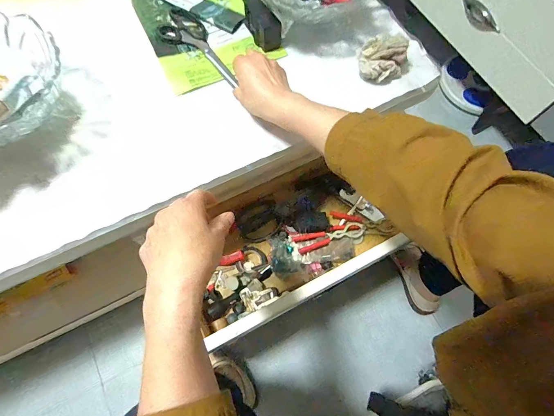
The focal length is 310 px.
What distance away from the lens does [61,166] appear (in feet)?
1.515

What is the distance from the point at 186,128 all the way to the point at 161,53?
0.503ft

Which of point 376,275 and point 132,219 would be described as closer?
point 132,219

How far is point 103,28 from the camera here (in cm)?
56.9

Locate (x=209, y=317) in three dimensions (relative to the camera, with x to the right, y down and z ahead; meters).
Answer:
(-0.137, 0.223, 0.620)

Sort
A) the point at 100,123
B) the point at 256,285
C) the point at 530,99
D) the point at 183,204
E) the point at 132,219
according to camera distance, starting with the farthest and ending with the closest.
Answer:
1. the point at 530,99
2. the point at 256,285
3. the point at 100,123
4. the point at 132,219
5. the point at 183,204

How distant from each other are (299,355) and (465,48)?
98.2 cm

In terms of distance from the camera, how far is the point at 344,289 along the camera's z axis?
0.801 m

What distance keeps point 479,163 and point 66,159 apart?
0.529 metres

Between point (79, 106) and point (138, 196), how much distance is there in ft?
0.594

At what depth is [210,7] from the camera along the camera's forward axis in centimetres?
57.5

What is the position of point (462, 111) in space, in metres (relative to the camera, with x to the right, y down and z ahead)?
(0.639, -0.330, 1.037)

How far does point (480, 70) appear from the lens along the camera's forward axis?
2.877 ft

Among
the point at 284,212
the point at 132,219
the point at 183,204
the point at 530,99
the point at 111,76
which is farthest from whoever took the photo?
the point at 530,99

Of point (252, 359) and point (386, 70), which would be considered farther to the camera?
point (252, 359)

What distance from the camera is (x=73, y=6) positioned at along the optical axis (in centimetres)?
60.4

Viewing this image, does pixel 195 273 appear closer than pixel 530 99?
Yes

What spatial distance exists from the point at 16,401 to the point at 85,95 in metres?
0.732

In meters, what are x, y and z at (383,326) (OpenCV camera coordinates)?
(0.277, 0.306, 0.771)

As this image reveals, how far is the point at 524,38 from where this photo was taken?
75.5 cm

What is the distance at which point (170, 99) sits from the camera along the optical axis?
0.507 meters

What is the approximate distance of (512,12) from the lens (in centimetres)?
74.6

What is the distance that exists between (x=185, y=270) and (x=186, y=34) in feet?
1.556
